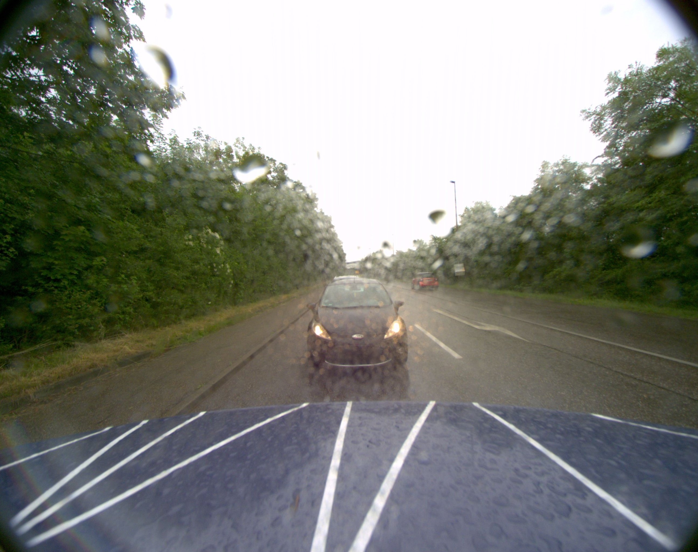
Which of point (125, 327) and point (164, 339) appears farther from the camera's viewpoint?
point (164, 339)

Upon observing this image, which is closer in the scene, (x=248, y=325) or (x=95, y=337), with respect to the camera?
(x=95, y=337)

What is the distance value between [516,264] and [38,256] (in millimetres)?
20580

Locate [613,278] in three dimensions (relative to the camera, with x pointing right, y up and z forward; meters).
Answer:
(10.44, 0.01, 9.71)

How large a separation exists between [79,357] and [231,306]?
6364 mm

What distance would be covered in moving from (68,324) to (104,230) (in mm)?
1933

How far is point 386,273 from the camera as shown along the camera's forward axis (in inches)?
2482

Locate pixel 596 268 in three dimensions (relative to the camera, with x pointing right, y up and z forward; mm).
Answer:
(11609, 466, 11544)

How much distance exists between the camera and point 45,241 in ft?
15.8

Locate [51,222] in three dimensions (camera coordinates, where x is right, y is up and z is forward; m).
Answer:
(-6.19, 1.16, 5.08)

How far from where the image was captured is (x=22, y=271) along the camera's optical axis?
4.23 metres

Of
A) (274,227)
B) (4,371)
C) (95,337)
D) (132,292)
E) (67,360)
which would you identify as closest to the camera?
(4,371)

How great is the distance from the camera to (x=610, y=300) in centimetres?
1006

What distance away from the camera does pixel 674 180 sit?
8.37 meters

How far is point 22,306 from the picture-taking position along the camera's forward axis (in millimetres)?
4549

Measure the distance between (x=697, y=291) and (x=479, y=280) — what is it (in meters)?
12.8

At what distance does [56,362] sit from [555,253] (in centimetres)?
2107

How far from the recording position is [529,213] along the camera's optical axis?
1602 centimetres

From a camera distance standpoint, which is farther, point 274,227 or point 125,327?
point 274,227

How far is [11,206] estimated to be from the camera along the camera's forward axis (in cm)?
379

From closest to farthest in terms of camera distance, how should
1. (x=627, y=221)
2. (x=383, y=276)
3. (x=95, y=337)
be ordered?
(x=95, y=337)
(x=627, y=221)
(x=383, y=276)

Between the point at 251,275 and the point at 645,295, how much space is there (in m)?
16.6

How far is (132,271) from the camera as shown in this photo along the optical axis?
20.6ft
